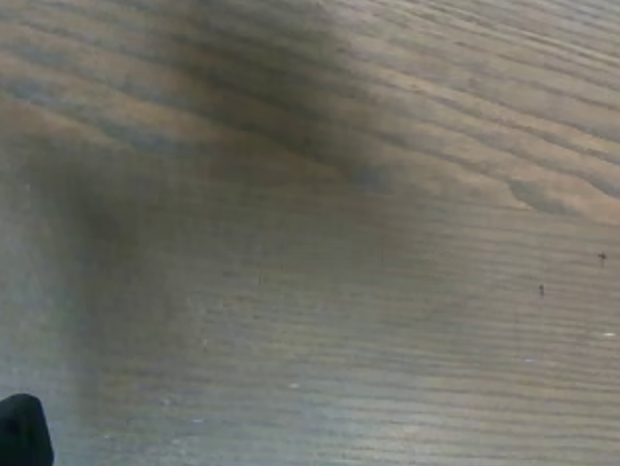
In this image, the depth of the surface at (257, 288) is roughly 25 centimetres.
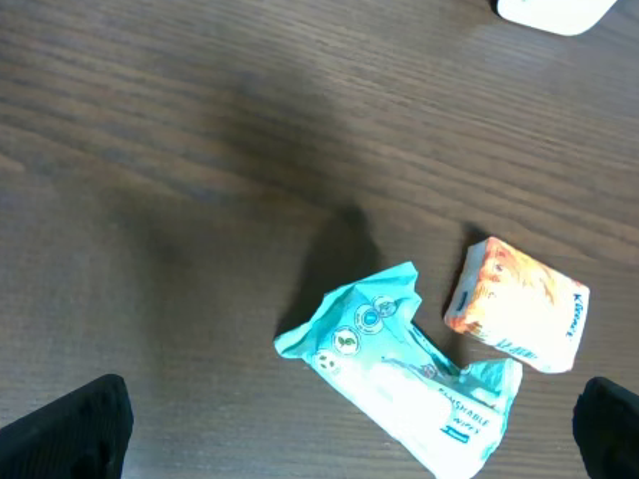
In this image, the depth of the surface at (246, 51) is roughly 28 centimetres.
